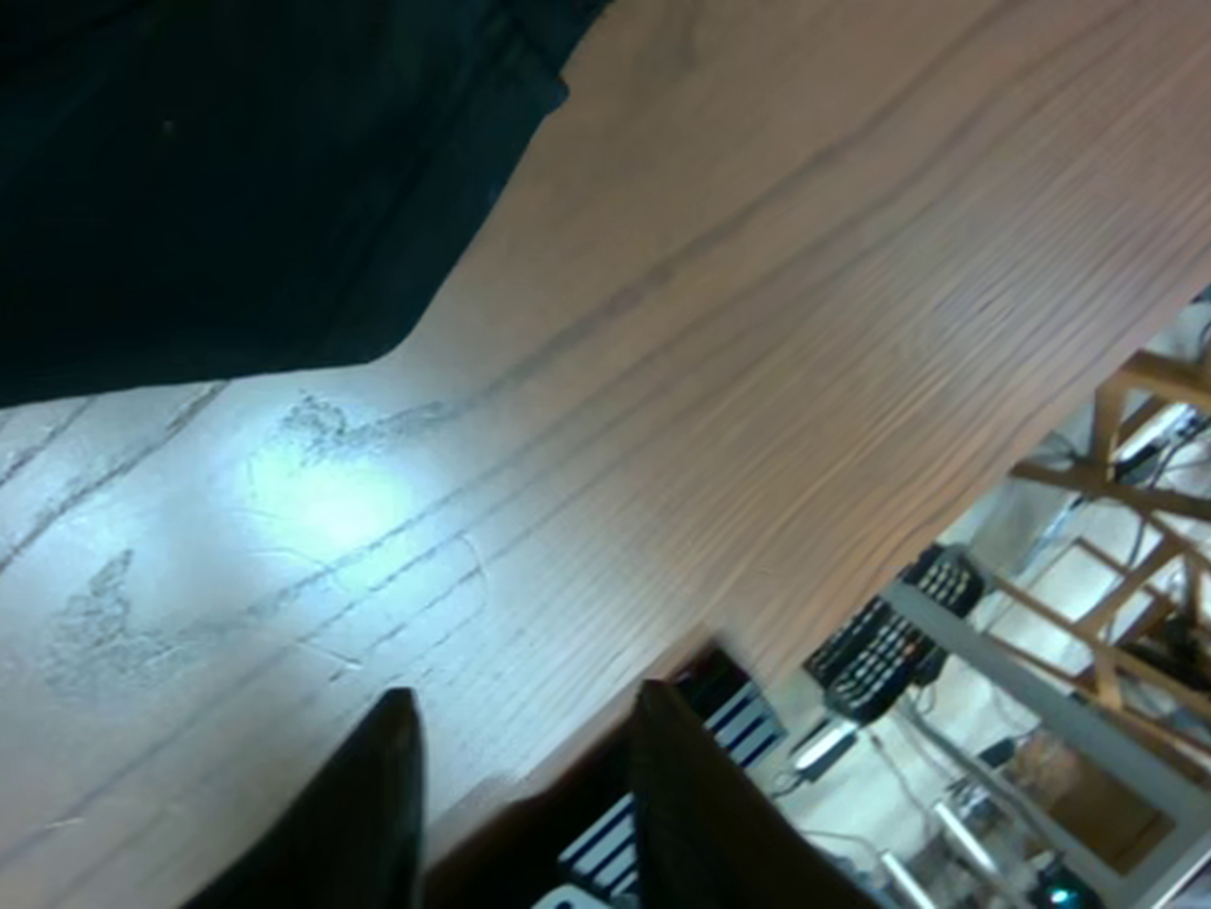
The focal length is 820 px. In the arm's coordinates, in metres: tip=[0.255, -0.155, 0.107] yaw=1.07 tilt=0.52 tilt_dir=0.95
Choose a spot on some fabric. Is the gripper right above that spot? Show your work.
Fabric: at (79, 198)
Where the gripper would land: (265, 385)
Gap right in the picture ≈ -0.029 m
Gap up in the picture ≈ 0.045 m
Picture right, in the arm's axes = (cos(yaw), sin(yaw)) = (cos(1.07), sin(1.07)) = (0.480, 0.877)
Picture up, in the arm's axes = (-sin(yaw), cos(yaw)) = (-0.877, 0.480)
Move = gap right · picture right + gap up · picture up = -0.029 · (0.480, 0.877) + 0.045 · (-0.877, 0.480) = (-0.053, -0.004) m
Target = tip + move = (0.255, -0.155) + (-0.053, -0.004) = (0.202, -0.159) m
Length of the move = √((-0.053)² + (-0.004)²) = 0.053 m
Lined up (within 0.02 m)? 0.053 ≥ 0.02, so no
